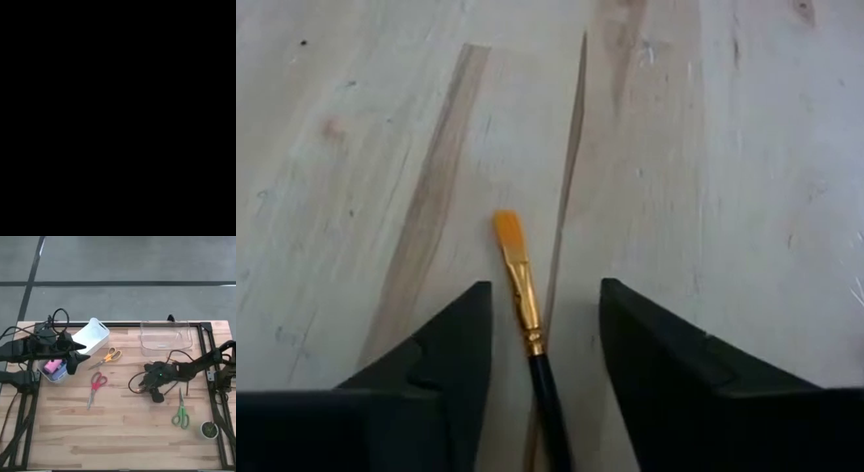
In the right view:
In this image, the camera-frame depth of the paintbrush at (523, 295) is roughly 98 mm.
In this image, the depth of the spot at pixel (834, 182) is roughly 122 mm.
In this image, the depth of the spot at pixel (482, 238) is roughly 106 mm.
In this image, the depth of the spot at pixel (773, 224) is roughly 116 mm.
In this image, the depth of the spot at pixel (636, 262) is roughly 106 mm.
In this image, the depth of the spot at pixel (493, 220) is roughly 107 mm.
